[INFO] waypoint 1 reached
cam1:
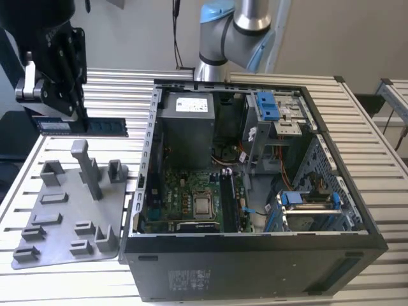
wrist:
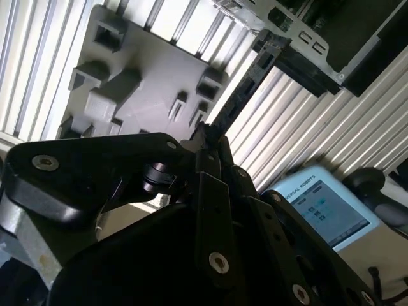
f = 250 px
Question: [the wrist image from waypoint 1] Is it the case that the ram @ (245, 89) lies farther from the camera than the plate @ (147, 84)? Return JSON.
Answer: {"estimate": false}

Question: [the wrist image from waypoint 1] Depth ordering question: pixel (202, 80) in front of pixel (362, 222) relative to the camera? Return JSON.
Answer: {"estimate": true}

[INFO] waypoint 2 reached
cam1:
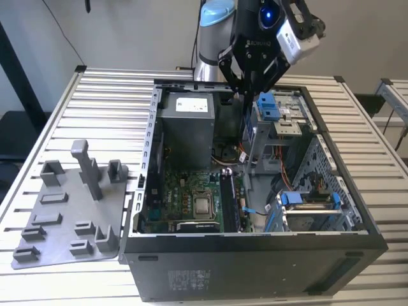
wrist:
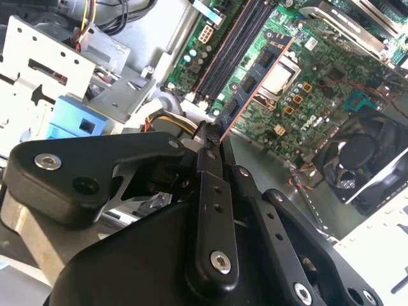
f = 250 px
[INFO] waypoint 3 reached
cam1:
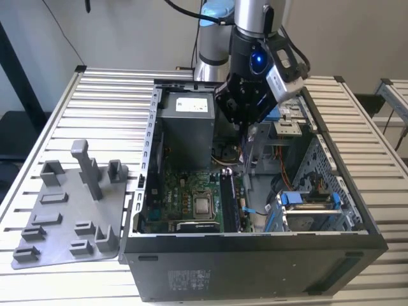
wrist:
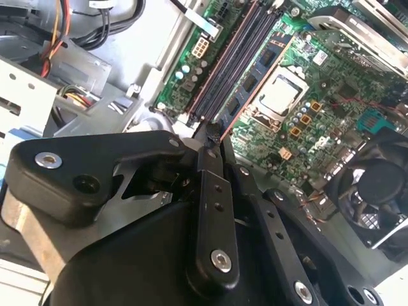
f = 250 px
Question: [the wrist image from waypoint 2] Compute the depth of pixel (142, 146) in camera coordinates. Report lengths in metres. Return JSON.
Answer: {"estimate_m": 0.098}

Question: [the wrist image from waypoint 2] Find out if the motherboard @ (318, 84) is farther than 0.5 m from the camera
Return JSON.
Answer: {"estimate": false}

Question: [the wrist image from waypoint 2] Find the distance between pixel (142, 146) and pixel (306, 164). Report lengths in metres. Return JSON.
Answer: {"estimate_m": 0.319}

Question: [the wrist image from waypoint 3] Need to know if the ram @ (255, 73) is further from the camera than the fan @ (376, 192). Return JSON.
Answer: {"estimate": false}

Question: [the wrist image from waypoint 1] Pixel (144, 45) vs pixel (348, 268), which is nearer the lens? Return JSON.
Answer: {"estimate": "pixel (348, 268)"}

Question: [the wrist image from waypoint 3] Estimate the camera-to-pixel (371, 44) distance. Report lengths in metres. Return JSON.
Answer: {"estimate_m": 0.205}

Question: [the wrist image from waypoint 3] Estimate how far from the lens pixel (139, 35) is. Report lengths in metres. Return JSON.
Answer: {"estimate_m": 0.278}

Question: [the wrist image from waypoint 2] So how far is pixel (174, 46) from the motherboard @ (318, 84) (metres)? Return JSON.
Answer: {"estimate_m": 0.199}

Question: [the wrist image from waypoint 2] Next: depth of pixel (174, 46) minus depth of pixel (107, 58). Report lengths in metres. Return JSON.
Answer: {"estimate_m": 0.047}

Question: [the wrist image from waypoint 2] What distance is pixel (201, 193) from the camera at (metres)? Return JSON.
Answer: {"estimate_m": 0.087}

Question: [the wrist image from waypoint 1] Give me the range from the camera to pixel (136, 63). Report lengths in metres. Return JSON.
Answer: {"estimate_m": 0.364}

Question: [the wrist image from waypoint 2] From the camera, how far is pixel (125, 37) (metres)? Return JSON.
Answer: {"estimate_m": 0.326}

